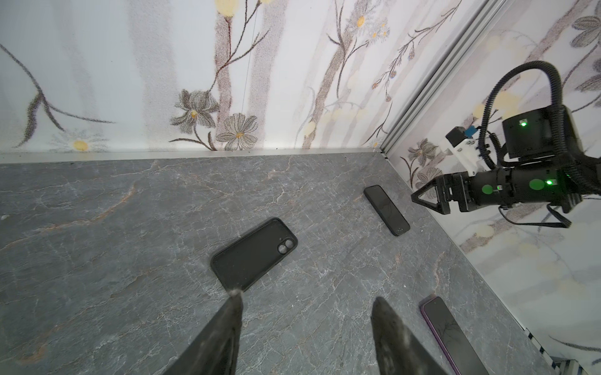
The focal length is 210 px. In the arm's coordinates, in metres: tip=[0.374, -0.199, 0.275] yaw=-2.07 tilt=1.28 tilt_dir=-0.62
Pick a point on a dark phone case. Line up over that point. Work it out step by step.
Dark phone case: at (245, 261)
Spot straight below the gripper: (227, 374)
Error right in the picture ≈ -0.005 m (as if seen from straight overhead; perspective puts the point's pixel right of the landing spot)
Error up in the picture ≈ 0.139 m
Picture right, in the arm's axes = (cos(yaw), sin(yaw)) = (cos(-2.07), sin(-2.07)) = (-0.479, -0.878)
Picture up, in the arm's axes = (-sin(yaw), cos(yaw)) = (0.878, -0.479)
Move = error right * picture right + error up * picture up = -0.005 * (-0.479, -0.878) + 0.139 * (0.878, -0.479) = (0.124, -0.062) m
Goal = tip + move = (0.374, -0.199) + (0.124, -0.062) = (0.498, -0.261) m
Length of the move = sqrt(0.124^2 + (-0.062)^2) = 0.139 m
Already lined up (within 0.02 m)? 0.139 >= 0.02, so no
